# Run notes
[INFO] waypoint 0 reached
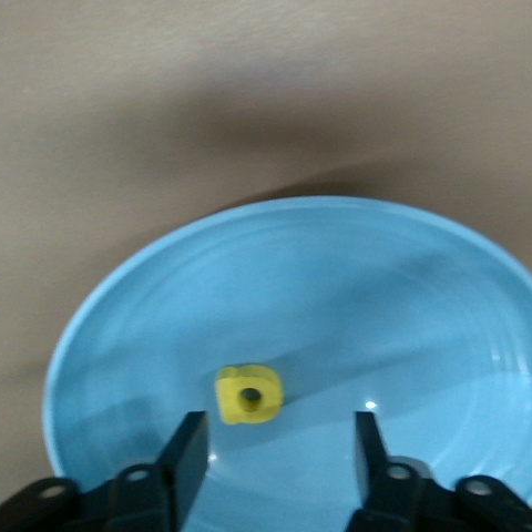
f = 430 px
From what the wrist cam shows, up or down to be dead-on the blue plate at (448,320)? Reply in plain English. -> It has to go up to point at the blue plate at (448,320).
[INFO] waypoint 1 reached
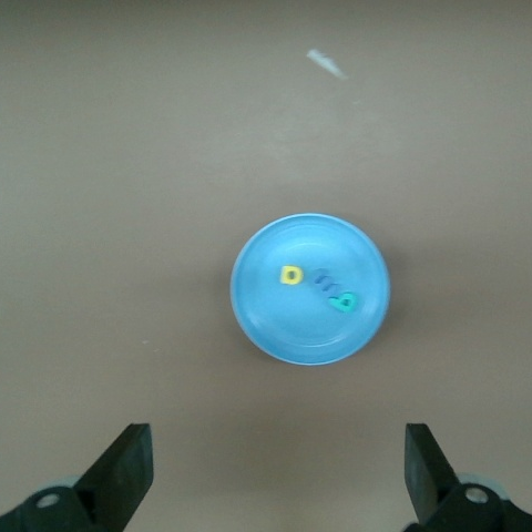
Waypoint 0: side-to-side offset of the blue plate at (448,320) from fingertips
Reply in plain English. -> Probably 2.5 inches to the right.
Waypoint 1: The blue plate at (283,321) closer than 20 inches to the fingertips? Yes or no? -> Yes
